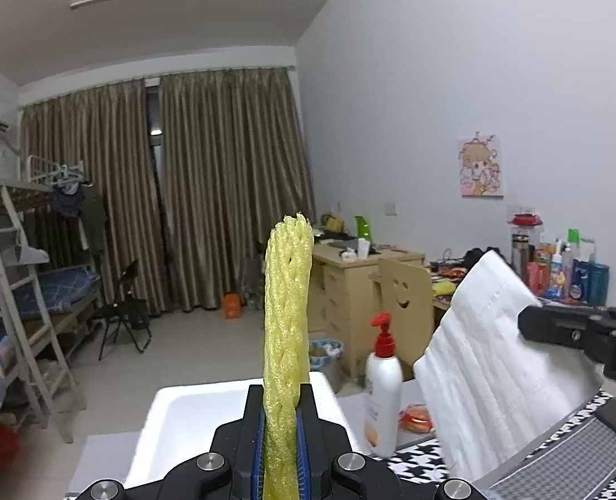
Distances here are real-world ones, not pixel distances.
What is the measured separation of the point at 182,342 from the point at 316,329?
3.814 ft

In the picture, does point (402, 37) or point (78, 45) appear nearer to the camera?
point (402, 37)

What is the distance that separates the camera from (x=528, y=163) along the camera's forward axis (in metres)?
1.268

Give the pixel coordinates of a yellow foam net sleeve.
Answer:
(288, 319)

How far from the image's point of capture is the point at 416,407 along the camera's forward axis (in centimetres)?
48.5

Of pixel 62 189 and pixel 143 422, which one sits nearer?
pixel 143 422

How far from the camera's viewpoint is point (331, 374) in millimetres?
1825

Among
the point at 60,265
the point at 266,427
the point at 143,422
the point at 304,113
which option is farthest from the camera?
the point at 304,113

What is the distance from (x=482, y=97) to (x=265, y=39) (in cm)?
305.5

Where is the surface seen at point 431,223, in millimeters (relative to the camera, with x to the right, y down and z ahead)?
(747, -178, 2013)

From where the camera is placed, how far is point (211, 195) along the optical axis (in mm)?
3677

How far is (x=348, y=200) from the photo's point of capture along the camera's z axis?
3.113 metres

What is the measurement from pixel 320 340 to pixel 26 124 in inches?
158.39

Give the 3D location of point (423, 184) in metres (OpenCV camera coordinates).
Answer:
(0.713, -0.420, 2.045)

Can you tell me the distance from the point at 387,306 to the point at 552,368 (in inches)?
52.12

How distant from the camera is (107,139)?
3.216m

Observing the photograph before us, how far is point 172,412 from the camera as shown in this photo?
0.937ft

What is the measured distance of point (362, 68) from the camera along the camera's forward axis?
2.489 metres
